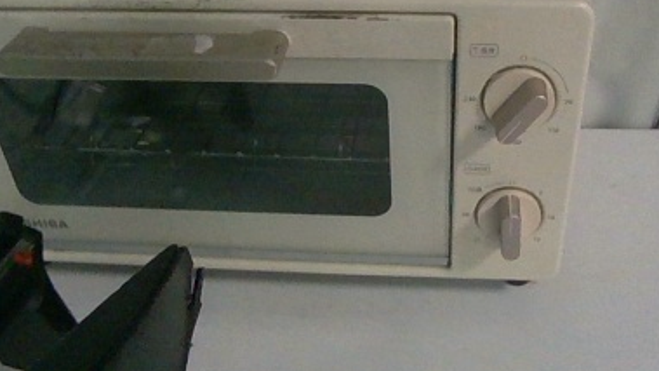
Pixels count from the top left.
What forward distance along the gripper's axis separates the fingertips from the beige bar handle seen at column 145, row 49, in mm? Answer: 208 mm
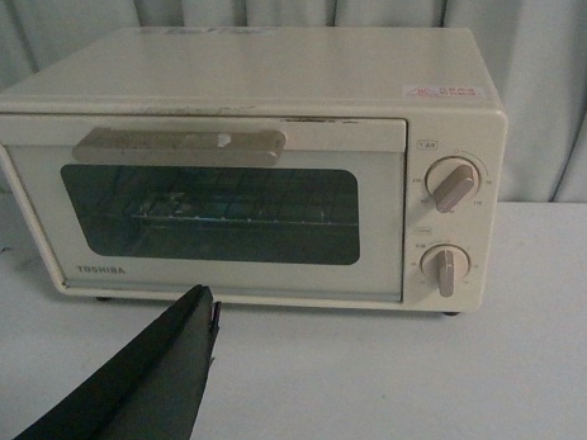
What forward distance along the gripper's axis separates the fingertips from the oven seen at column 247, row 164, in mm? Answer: 200 mm
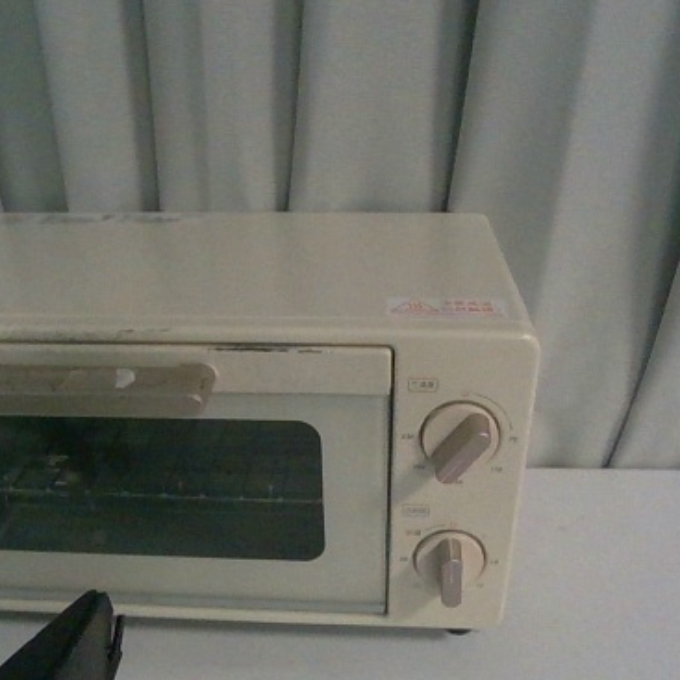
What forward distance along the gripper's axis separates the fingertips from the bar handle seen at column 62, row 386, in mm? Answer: 208 mm
